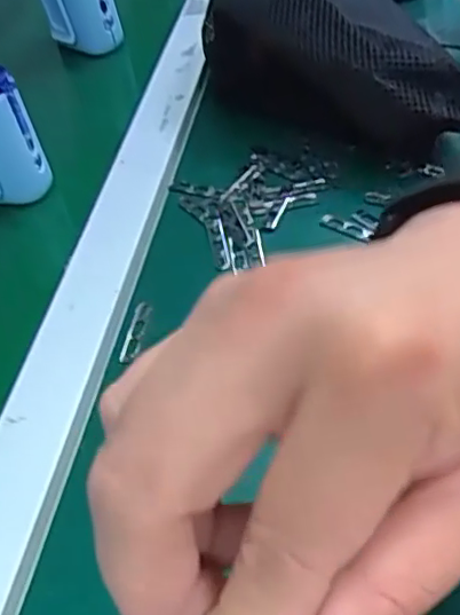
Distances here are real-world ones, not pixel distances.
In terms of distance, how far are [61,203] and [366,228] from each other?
22.9cm

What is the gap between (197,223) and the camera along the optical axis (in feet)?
1.449

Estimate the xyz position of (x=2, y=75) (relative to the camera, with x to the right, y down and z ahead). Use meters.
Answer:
(-0.136, -0.139, 0.435)

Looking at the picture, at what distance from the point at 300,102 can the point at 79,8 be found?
244mm

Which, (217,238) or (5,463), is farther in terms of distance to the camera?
(217,238)

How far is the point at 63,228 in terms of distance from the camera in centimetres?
52.6

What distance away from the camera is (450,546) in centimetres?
12.4

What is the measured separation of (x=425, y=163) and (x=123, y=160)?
21.6 cm

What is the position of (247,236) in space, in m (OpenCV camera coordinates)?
(0.012, -0.043, 0.423)

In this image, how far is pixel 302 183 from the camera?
0.450 metres

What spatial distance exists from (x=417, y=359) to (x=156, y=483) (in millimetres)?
49

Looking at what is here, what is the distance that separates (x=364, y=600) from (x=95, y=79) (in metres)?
0.578

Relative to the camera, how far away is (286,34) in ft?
1.437

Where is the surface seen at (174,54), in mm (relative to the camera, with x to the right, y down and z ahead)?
(-44, -208, 587)

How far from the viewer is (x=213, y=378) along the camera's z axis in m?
0.118

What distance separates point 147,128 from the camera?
20.50 inches

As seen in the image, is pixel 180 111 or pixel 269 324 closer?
pixel 269 324

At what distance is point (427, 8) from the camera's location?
559mm

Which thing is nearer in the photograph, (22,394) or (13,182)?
(22,394)

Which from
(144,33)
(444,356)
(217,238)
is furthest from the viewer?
(144,33)

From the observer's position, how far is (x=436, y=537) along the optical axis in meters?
0.124

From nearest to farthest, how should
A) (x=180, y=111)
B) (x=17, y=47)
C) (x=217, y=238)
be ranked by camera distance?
(x=217, y=238), (x=180, y=111), (x=17, y=47)

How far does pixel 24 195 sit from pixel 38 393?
17.7cm
